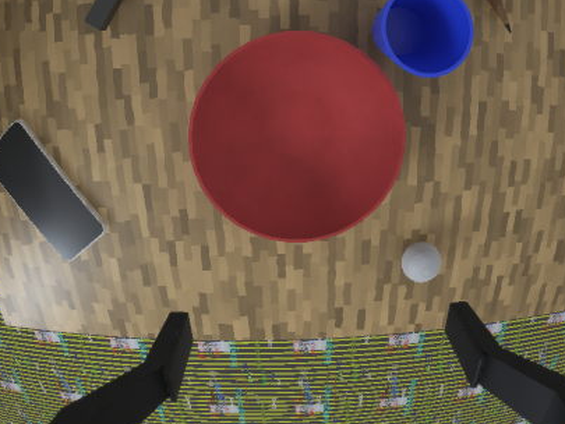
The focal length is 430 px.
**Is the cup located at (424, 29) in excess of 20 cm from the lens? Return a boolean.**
True

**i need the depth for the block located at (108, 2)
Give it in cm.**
31.6

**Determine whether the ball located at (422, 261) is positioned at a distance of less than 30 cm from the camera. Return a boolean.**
False

